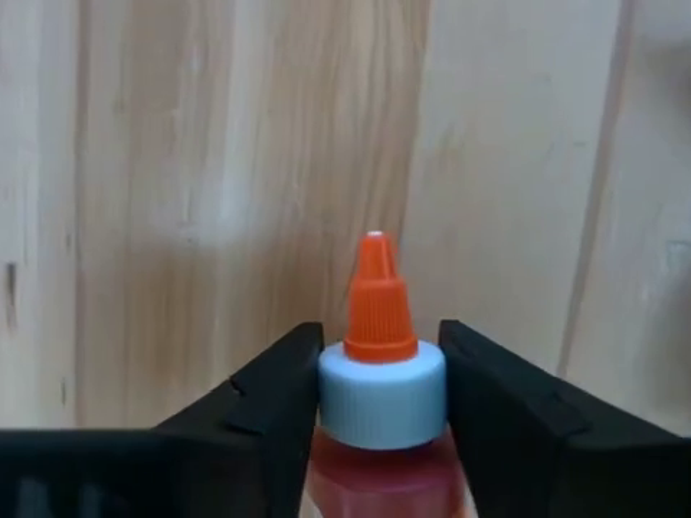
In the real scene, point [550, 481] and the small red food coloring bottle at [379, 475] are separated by 4 centimeters, point to point.
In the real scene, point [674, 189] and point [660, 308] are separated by 3 centimeters, point to point.
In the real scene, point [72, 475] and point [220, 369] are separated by 8 centimeters, point to point.
